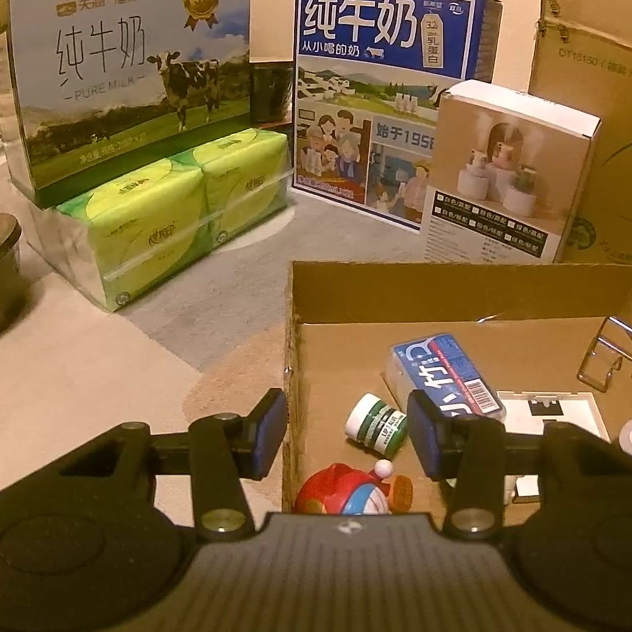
Prompt: Which way, leftward or rightward in the camera's view, must the metal clip be slid to knock into the Doraemon toy?
Response: leftward

Prompt: Suppose the planner flips the frame vertically. Which side, right or left, holds the metal clip?
Response: right

Prompt: Turn the image a quarter turn counterclockwise. Which of the metal clip or the Doraemon toy would then be further left?
Response: the metal clip

Prompt: Which wording, farther from or closer to, turns 'the metal clip is ___ the lens than the Doraemon toy' into a correct statement?
Response: farther from

